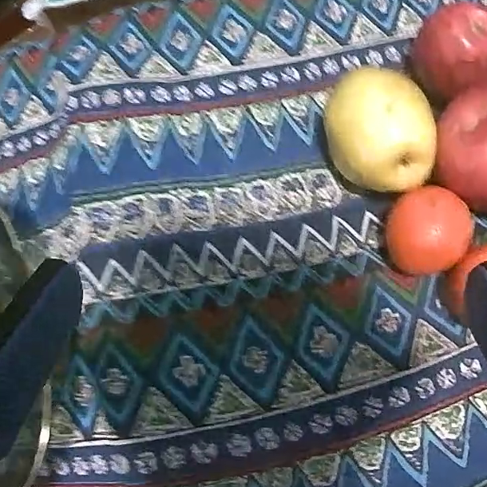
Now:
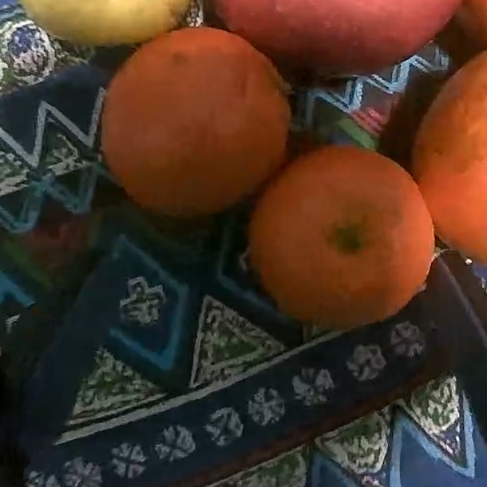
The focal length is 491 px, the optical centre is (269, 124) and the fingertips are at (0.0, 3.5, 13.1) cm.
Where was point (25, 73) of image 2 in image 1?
[323, 199]
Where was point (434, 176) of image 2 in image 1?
out of view
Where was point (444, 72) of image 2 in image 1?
out of view
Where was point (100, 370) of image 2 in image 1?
[363, 356]
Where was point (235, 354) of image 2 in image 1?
[432, 349]
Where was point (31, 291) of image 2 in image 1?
[329, 314]
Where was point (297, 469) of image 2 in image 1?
[460, 413]
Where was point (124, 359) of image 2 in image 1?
[377, 351]
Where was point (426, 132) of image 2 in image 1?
out of view
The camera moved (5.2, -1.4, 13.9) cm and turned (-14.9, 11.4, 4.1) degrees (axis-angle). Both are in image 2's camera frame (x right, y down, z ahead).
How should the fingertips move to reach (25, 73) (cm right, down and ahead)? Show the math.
Same point in image 1: (323, 199)
Lens distortion: too large to triangulate
Estimated depth ≈ 14.0 cm
Right of the camera ≈ -7.7 cm
Down from the camera ≈ -1.6 cm
Offset = (right, down, depth) - fingertips = (-7.7, -1.6, 14.0) - (0.0, 3.5, 13.1) = (-7.7, -5.1, 0.9) cm
Is that point where the fingertips would close? no
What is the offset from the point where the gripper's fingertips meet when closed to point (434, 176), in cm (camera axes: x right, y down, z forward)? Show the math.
Same point in image 1: out of view, so can't triangulate
Estimated depth ≈ 11.3 cm
Right of the camera ≈ 4.0 cm
Down from the camera ≈ 1.2 cm
Offset = (right, down, depth) - fingertips = (4.0, 1.2, 11.3) - (0.0, 3.5, 13.1) = (4.0, -2.3, -1.8) cm
Is that point where the fingertips would close? no
